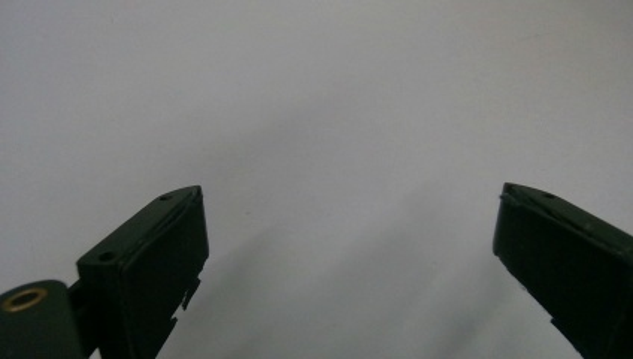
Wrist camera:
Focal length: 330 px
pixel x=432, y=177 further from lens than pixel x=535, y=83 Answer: No
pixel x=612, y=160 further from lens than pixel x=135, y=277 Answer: Yes
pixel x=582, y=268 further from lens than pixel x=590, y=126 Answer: No
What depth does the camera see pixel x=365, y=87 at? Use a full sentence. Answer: In camera coordinates, pixel x=365, y=87 has a depth of 171 mm.
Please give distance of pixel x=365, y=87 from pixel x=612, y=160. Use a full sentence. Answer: Pixel x=365, y=87 and pixel x=612, y=160 sit about 121 mm from each other.
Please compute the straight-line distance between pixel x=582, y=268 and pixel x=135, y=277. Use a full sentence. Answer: Pixel x=135, y=277 lies at a distance from pixel x=582, y=268 of about 89 mm.
